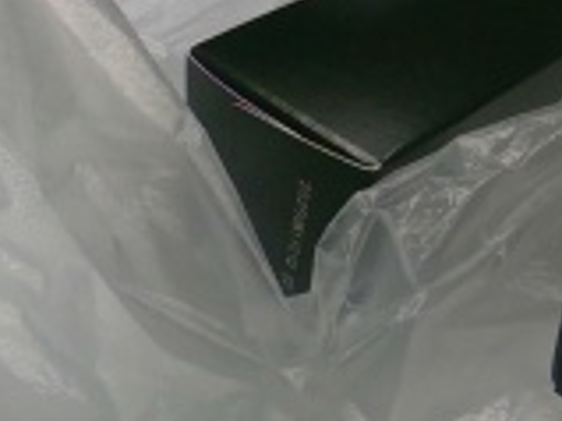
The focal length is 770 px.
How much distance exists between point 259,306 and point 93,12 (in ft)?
0.16

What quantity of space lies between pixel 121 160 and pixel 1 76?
0.04 metres

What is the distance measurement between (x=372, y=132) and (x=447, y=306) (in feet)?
0.13

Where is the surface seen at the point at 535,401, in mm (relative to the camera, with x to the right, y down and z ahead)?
(43, 33, 136)

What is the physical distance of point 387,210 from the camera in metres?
0.10

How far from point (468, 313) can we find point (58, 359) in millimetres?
66

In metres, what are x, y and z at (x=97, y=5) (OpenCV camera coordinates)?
(-0.026, -0.029, 0.108)

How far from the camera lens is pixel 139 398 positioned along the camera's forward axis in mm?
125

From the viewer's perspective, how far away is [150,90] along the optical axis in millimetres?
102

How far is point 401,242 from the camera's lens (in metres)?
0.10

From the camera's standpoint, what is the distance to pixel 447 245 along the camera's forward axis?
10.1 cm

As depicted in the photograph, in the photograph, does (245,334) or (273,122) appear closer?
(245,334)

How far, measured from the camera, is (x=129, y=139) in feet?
0.34

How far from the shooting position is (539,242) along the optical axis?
11.5 cm

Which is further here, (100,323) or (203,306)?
(100,323)

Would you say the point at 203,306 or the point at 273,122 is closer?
the point at 203,306

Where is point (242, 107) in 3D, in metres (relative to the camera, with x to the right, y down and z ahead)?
(-0.008, -0.019, 0.144)

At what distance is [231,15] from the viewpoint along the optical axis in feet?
0.84

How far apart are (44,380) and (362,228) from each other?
57 millimetres

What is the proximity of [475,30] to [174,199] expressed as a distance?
87 millimetres

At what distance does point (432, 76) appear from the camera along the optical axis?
5.85 inches
